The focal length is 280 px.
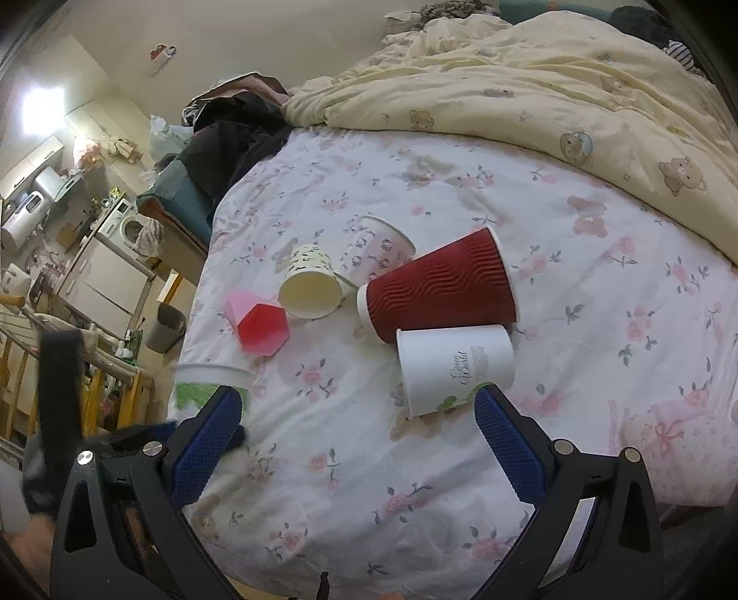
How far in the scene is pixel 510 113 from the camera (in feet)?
0.942

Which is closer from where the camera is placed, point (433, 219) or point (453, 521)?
point (453, 521)

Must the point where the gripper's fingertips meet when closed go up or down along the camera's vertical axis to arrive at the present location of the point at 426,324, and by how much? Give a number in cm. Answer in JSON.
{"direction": "up", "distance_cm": 2.4}

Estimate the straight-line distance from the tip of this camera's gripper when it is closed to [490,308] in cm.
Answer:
12.1

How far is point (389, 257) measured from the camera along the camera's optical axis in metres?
0.282

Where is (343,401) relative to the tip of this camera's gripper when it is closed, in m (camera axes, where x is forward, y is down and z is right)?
(0.135, 0.054, -0.015)

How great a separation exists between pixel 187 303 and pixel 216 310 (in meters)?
1.456

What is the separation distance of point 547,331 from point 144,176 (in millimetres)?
1266

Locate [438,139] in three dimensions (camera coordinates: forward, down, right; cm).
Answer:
(41.6, -29.1, 13.9)

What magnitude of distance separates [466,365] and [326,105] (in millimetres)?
767

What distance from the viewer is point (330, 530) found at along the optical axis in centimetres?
18.0

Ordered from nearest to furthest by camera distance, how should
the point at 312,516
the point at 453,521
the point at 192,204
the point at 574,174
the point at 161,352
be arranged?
the point at 453,521, the point at 312,516, the point at 574,174, the point at 192,204, the point at 161,352

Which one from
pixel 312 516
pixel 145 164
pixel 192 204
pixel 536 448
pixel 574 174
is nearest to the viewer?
pixel 536 448

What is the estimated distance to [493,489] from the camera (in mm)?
156

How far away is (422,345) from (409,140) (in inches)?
17.14

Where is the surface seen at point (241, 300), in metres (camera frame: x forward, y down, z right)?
(0.336, -0.009, -0.147)

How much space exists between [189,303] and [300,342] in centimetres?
159.8

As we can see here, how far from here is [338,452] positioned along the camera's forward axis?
9.22 inches

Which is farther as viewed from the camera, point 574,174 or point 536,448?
point 574,174

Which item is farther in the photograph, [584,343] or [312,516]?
[312,516]

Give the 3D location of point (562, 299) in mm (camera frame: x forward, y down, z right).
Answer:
(206, -7, 183)

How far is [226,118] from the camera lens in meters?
0.894

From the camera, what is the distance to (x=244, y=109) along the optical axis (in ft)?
2.918

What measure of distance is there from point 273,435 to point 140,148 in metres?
3.455

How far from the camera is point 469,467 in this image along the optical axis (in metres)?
0.173

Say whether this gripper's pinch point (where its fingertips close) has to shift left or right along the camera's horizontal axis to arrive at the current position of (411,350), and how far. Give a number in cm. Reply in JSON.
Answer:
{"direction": "right", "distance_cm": 3.5}

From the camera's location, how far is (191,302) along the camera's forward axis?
157.3 cm
